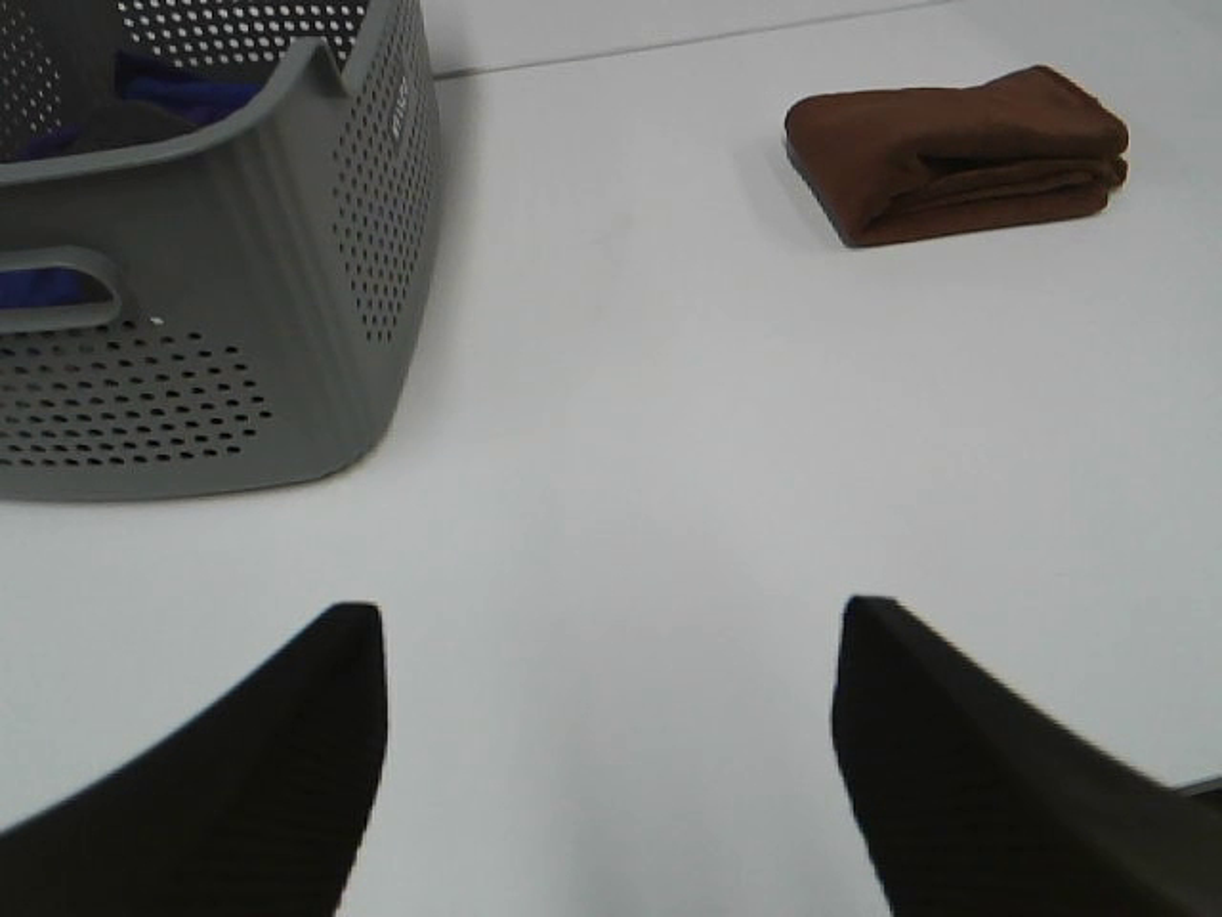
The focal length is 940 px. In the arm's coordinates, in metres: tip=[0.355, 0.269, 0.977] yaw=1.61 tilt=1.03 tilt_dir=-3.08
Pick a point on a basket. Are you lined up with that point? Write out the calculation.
Basket: pixel (252, 249)
Where the gripper would land, going straight down: below the picture
Gap right in the picture ≈ -0.123 m
Gap up in the picture ≈ 0.199 m
Picture right, in the arm's axes = (cos(yaw), sin(yaw)) = (cos(1.61), sin(1.61)) = (-0.039, 0.999)
Picture up, in the arm's axes = (-sin(yaw), cos(yaw)) = (-0.999, -0.039)
Move = gap right · picture right + gap up · picture up = -0.123 · (-0.039, 0.999) + 0.199 · (-0.999, -0.039) = (-0.194, -0.131) m
Goal = tip + move = (0.355, 0.269) + (-0.194, -0.131) = (0.161, 0.138) m
Length of the move = √((-0.194)² + (-0.131)²) = 0.234 m
Lined up (within 0.02 m)? 0.234 ≥ 0.02, so no
